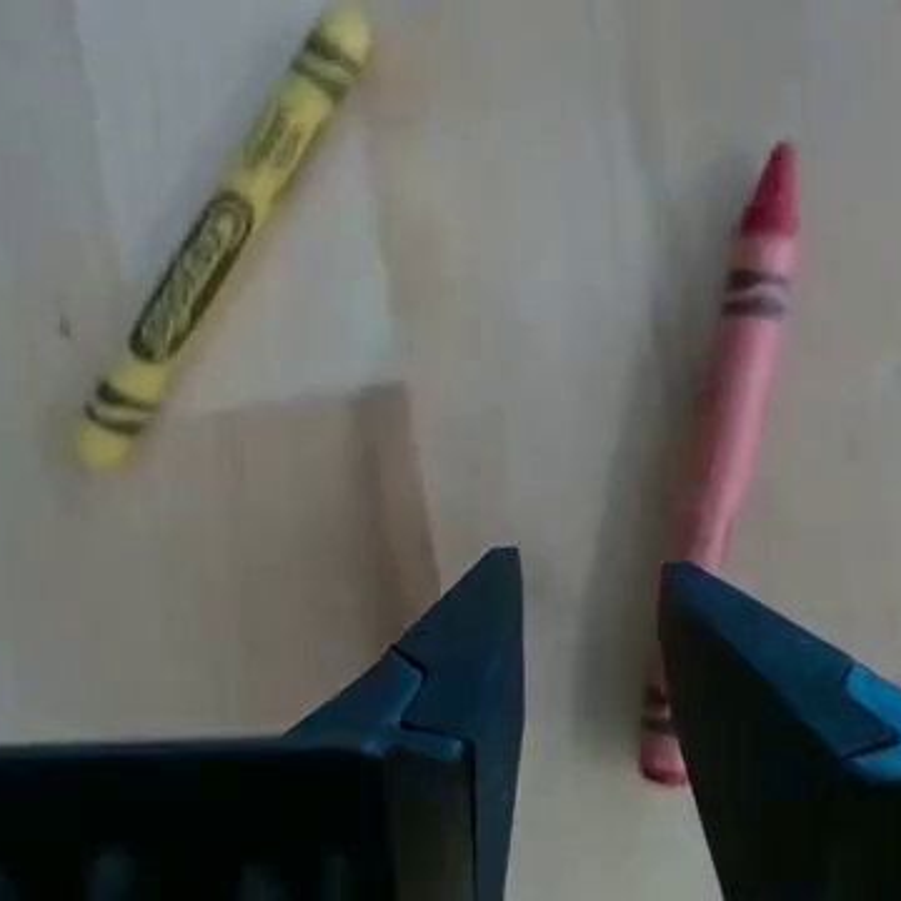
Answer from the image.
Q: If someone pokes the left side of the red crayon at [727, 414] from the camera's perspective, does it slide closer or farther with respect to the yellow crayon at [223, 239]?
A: farther
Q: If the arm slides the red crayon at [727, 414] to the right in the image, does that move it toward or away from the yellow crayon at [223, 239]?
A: away from
